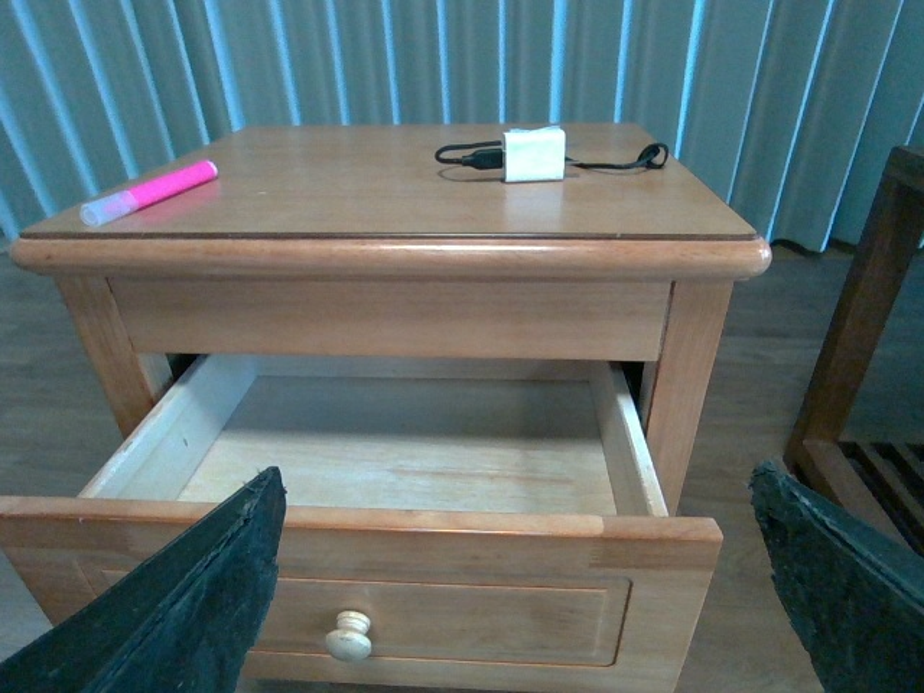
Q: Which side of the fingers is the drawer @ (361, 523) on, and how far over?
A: 5.8 centimetres to the left, more or less.
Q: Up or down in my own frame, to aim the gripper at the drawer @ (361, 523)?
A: It's down in the gripper's frame.
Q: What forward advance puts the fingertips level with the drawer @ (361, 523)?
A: 12.7 centimetres ahead.
